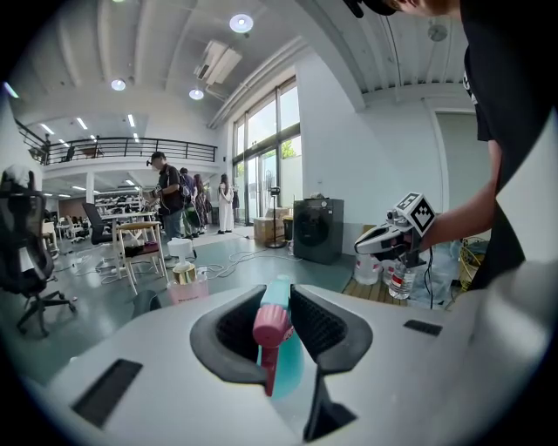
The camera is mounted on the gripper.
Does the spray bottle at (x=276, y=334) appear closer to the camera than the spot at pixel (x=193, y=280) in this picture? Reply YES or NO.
YES
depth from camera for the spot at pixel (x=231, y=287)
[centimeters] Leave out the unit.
124.1
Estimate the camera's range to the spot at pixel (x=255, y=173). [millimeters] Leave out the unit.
4248
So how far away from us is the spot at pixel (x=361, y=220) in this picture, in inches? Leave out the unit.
78.8
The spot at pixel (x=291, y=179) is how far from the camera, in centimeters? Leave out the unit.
331.4
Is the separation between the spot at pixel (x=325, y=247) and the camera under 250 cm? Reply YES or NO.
YES
